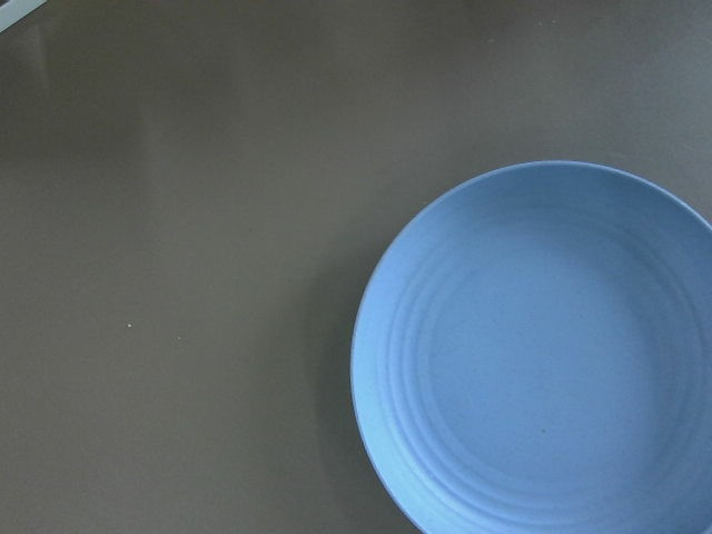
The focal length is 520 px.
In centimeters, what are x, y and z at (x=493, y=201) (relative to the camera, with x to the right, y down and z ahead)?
(6.4, -3.2, 24.2)

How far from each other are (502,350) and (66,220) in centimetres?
22.6

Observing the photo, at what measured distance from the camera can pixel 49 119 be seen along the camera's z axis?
262mm

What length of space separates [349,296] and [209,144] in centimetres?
10.4

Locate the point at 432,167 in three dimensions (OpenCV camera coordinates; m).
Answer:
(0.038, -0.051, 0.257)

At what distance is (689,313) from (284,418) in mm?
199

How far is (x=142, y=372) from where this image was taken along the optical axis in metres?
0.253

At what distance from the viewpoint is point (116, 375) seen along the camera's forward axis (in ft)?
0.831

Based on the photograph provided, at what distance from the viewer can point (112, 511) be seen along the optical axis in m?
0.249

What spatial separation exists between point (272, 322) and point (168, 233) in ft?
0.223

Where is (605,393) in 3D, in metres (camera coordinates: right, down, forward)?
(0.121, 0.060, 0.252)

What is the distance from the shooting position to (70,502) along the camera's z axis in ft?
0.819

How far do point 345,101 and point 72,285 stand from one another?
163mm

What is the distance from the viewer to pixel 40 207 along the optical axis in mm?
259

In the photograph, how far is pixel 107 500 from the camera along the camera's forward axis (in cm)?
24.9

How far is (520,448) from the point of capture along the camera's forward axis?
249 millimetres

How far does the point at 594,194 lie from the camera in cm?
23.8

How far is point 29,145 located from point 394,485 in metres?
0.244
